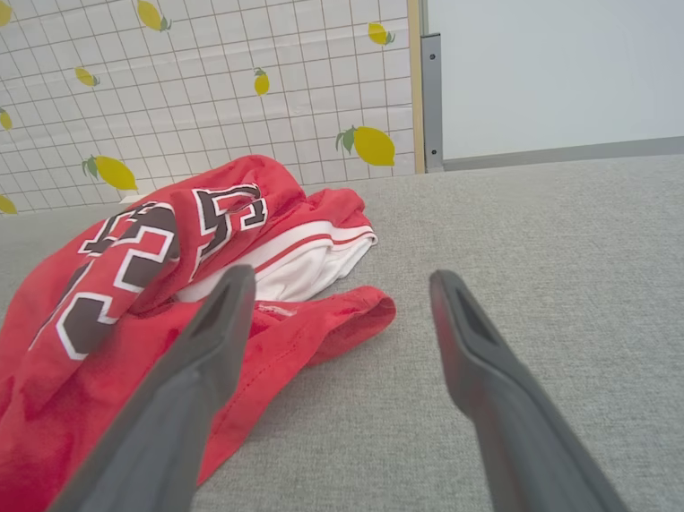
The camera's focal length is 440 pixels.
**Question:** distance camera pixel 558,291
Give it in centimeters. Reply in plain English.
**Answer:** The camera sees pixel 558,291 at a depth of 25.5 cm.

**Question:** What's the camera depth reading for pixel 565,143? Give it in centimeters. Reply in plain English.
**Answer:** The distance from the camera to pixel 565,143 comes out to 104.6 cm.

**Question:** Pixel 245,26 — depth? Give it in centimeters. Reply in plain English.
**Answer:** Pixel 245,26 appears at a camera distance of 78.0 cm.

